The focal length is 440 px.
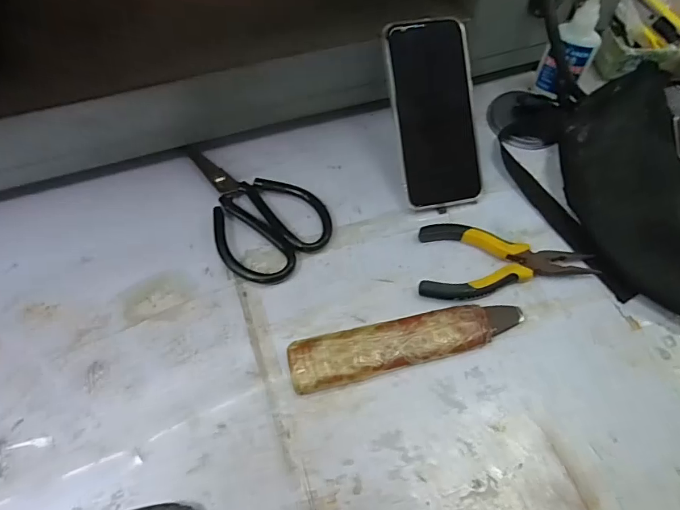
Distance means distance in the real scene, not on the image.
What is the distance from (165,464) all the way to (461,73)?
40.1 cm

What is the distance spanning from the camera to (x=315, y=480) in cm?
31.4

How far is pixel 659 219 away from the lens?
1.184 feet

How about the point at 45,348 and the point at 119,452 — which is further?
the point at 45,348

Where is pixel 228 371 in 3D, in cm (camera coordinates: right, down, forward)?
(-8.6, 9.1, 35.3)

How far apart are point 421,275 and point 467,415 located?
0.12 m

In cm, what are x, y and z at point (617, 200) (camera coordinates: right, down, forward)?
(24.9, -4.8, 37.8)

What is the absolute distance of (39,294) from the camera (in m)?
0.39

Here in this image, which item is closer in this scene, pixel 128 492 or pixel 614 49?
pixel 128 492

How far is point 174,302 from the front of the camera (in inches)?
15.05

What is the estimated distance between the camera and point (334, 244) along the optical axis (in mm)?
404

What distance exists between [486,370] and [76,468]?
304 mm

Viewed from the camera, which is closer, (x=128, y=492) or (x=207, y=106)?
(x=128, y=492)

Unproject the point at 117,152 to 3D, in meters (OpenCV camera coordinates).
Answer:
(-0.192, -0.089, 0.410)

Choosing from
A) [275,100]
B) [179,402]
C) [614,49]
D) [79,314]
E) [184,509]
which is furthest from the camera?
[614,49]

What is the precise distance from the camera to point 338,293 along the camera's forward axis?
382 millimetres

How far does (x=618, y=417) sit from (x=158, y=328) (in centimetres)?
36.9

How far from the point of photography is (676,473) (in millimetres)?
301

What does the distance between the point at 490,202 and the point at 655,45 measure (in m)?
0.30

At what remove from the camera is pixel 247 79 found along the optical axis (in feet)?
1.33

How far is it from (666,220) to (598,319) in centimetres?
10.3

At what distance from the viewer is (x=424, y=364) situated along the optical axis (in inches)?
13.68

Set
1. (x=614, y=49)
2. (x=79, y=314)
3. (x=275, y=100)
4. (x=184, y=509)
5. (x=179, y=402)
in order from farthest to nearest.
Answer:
1. (x=614, y=49)
2. (x=275, y=100)
3. (x=79, y=314)
4. (x=179, y=402)
5. (x=184, y=509)
